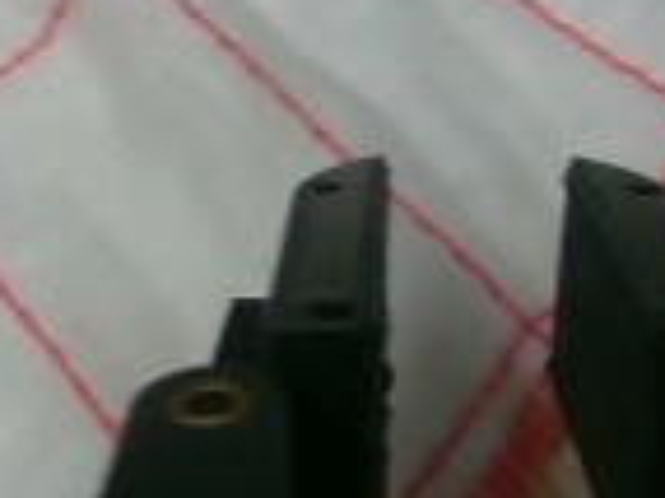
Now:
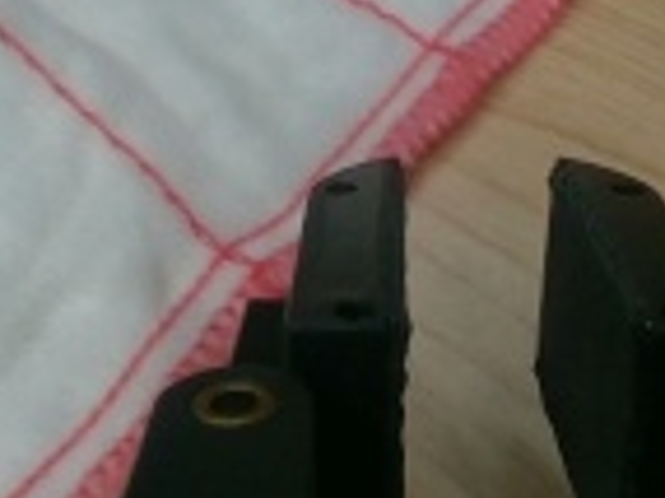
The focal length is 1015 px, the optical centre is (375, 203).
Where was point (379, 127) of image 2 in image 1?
hidden
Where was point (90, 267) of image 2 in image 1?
hidden
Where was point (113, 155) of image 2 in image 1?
hidden
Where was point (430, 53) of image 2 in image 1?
out of view
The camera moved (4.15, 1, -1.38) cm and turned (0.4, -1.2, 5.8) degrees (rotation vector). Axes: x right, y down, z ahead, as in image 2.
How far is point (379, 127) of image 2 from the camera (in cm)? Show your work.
Match in image 1: hidden, so can't triangulate
Depth by eye: about 15.2 cm
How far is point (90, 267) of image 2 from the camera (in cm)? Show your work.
Match in image 1: hidden, so can't triangulate
Depth by eye: about 14.2 cm
